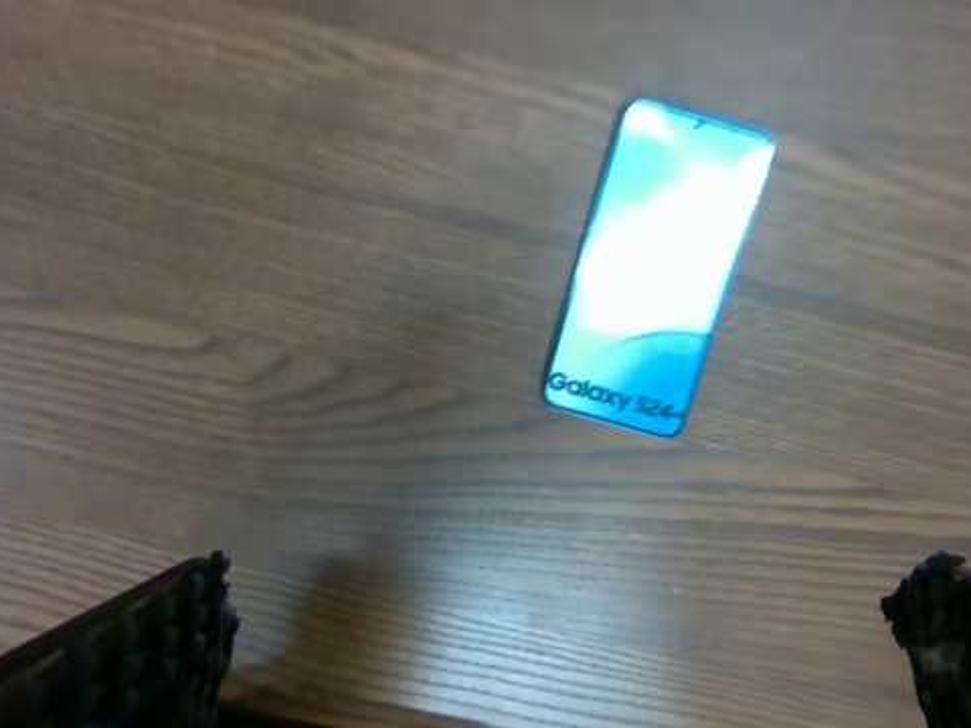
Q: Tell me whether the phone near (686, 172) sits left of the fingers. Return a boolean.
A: false
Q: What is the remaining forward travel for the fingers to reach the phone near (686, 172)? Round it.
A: 26 cm
